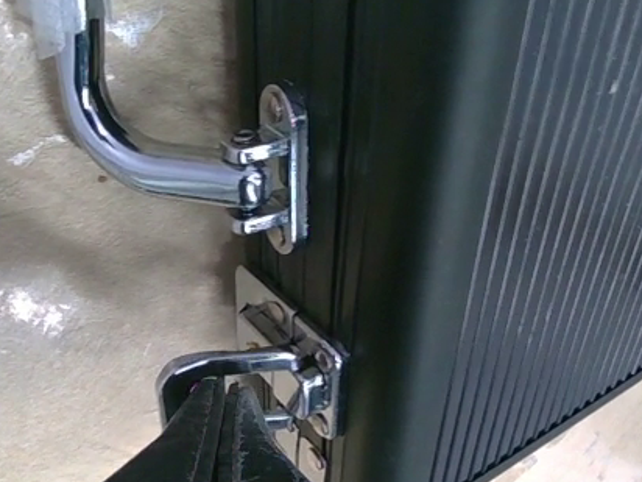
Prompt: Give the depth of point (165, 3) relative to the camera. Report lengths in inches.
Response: Roughly 5.3 inches.

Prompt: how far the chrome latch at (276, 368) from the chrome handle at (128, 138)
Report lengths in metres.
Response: ~0.058 metres

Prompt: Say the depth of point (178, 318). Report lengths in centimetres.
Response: Around 17.4 centimetres.

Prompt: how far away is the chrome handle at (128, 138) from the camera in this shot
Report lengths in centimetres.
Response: About 12.9 centimetres from the camera.

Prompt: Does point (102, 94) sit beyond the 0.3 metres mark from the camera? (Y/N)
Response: N

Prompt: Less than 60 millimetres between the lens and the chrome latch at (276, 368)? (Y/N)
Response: N

